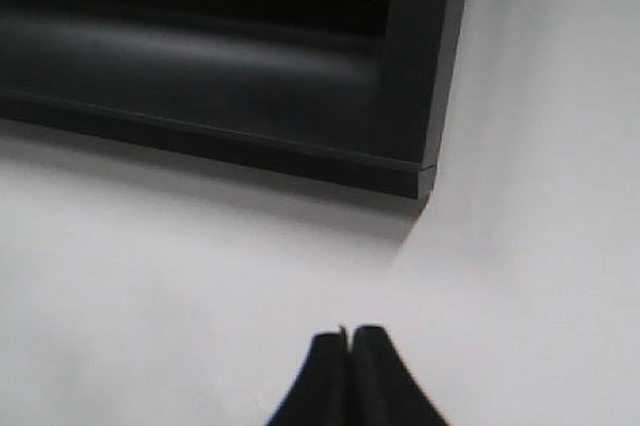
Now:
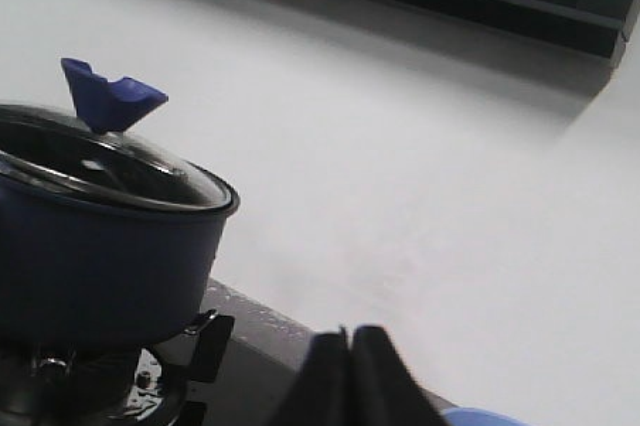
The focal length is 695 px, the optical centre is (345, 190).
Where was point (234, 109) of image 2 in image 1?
[44, 272]
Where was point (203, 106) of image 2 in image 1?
[8, 273]
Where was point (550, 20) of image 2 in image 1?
[346, 168]
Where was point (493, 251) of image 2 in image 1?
hidden
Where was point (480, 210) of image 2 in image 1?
hidden
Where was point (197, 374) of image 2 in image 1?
out of view
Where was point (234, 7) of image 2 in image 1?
[19, 160]
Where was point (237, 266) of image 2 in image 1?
out of view
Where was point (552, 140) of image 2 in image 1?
[386, 267]
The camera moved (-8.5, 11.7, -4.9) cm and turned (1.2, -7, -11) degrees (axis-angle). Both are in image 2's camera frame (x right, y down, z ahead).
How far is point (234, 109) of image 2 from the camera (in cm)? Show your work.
In image 1: (44, 272)
Lens distortion: small
Without the rotation = (44, 272) rotated by (-1.2, 7, 11) degrees = (128, 234)
Shift in y = 234 − 109 = 125 px
Pixels from centre = 234 − 190 = 44 px
Depth = (focal length × move down − pixels from centre × move ahead) / shift = (695 × 11.7 − 44 × (-4.9)) / 125 = (8131.5 − (-215.6)) / 125 = 8347.1 / 125 = 66.8 cm
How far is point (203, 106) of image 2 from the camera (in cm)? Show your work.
In image 1: (8, 273)
Lens distortion: small
Without the rotation = (8, 273) rotated by (-1.2, 7, 11) degrees = (96, 228)
Shift in y = 228 − 106 = 122 px
Pixels from centre = 228 − 190 = 38 px
Depth = (focal length × move down − pixels from centre × move ahead) / shift = (695 × 11.7 − 38 × (-4.9)) / 122 = (8131.5 − (-186.2)) / 122 = 8317.7 / 122 = 68.2 cm
